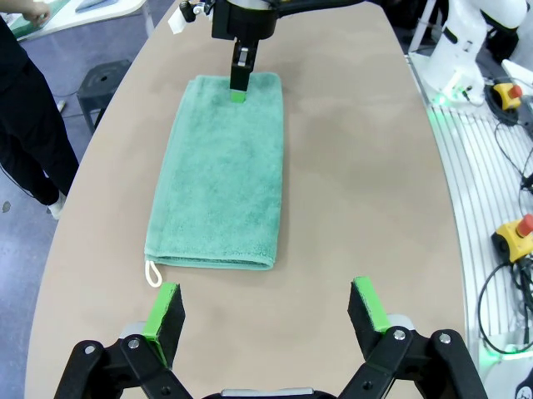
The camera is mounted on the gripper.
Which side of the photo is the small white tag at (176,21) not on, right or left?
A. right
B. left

A

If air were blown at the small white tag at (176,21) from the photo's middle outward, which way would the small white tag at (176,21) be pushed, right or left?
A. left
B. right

A

